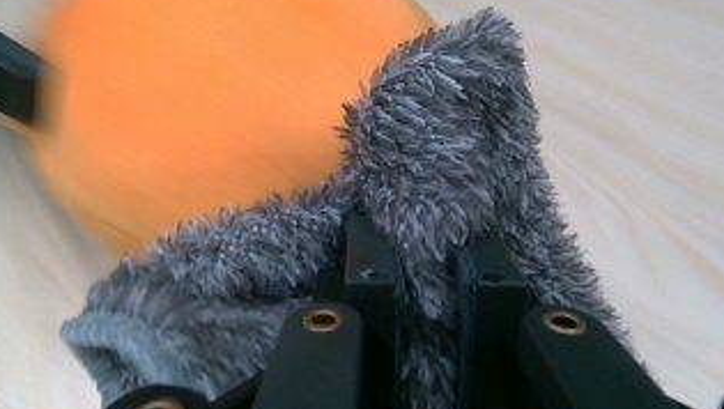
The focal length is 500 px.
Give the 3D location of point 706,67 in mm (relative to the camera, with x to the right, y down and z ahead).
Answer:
(164, -65, 235)

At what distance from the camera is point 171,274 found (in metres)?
0.091

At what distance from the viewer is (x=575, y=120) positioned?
0.220m

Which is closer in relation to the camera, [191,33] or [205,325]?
[205,325]

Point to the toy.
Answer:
(212, 76)

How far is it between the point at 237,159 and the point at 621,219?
0.141 metres

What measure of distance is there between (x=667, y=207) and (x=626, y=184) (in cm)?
1.7

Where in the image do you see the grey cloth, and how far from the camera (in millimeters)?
[442, 171], 89 millimeters

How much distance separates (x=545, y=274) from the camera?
99mm

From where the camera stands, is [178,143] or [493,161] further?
[178,143]

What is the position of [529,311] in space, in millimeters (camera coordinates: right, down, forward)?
(24, 15, 72)

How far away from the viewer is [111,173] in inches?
5.41

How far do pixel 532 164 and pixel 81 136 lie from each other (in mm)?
119

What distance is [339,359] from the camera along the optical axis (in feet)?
0.202

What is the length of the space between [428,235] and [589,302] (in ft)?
0.140

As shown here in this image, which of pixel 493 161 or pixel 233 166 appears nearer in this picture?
pixel 493 161

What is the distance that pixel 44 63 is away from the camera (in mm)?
139

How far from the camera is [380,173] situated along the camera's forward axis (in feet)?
0.299

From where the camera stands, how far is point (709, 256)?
6.68 inches
